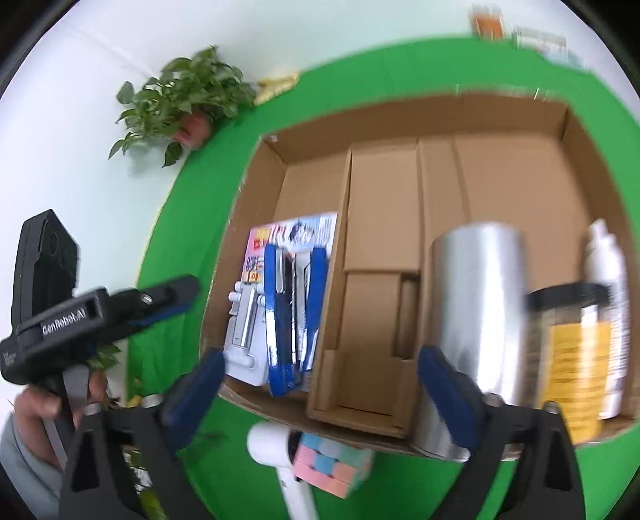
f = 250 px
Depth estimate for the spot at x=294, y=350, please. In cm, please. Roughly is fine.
~19 centimetres.
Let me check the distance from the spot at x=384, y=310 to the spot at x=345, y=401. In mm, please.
~75 millimetres.
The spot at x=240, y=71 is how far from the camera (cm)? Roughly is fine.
~48 centimetres.
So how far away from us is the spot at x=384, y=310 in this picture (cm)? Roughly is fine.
~17 centimetres.
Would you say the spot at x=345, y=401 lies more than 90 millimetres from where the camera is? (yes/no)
Yes.
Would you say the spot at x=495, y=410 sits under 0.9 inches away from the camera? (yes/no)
No.
